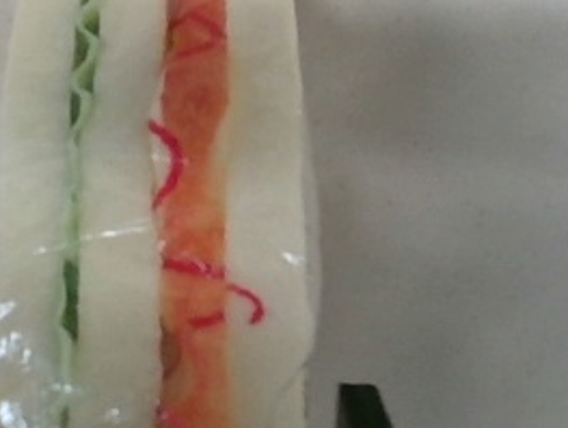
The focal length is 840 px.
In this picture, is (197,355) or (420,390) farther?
(420,390)

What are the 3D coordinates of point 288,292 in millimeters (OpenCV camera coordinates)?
(0, 11, 124)

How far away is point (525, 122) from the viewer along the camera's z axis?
0.185m

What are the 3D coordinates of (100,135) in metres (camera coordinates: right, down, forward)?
(-0.029, -0.013, 0.131)

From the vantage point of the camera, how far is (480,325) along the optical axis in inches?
8.08

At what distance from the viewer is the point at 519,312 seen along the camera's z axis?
0.204 meters

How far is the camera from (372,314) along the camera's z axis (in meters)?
0.203

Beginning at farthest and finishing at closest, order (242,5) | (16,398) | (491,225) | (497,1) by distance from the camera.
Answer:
(491,225)
(497,1)
(242,5)
(16,398)

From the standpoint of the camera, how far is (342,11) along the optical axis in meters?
0.173

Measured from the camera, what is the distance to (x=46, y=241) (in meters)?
0.125

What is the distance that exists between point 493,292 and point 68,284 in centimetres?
11.3

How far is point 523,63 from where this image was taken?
7.08 inches

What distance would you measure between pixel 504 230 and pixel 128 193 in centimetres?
10.0

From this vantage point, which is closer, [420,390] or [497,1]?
[497,1]

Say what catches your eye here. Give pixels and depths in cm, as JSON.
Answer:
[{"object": "sandwich", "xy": [143, 329], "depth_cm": 12.1}]

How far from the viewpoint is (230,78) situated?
0.135 m

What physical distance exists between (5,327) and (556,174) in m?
0.125
